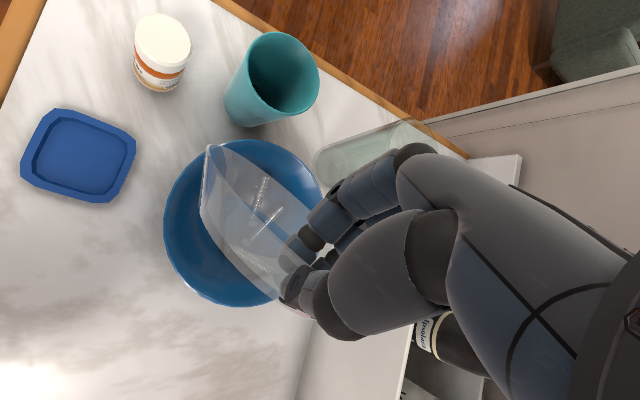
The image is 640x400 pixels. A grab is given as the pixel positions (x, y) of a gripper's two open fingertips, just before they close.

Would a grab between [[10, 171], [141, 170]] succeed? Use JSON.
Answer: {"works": false, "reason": "blocked"}

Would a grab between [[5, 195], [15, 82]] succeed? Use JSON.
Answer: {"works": false, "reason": "slips"}

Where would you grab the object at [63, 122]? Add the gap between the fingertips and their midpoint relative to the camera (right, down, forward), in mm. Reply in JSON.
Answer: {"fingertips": [[84, 209], [88, 106]], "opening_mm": 90, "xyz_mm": [-204, -37, 269]}

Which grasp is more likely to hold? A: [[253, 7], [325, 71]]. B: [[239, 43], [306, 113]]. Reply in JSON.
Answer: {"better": "B", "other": "slips"}

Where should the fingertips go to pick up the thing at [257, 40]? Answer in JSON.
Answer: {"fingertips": [[238, 40], [299, 125]]}

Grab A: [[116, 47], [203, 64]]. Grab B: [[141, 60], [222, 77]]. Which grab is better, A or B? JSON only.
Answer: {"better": "A", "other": "finger_hits_object"}

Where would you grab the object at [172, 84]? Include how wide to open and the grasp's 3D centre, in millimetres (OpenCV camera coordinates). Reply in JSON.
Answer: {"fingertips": [[119, 37], [199, 71]], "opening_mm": 62, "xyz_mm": [-134, -123, 261]}

